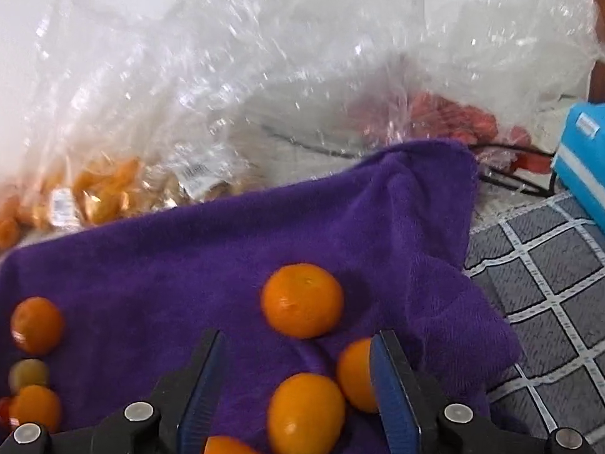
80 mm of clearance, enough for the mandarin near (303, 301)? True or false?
true

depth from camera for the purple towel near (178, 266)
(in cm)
It's roughly 26.0 cm from the lens.

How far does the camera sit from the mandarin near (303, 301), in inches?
Maybe 7.2 in.

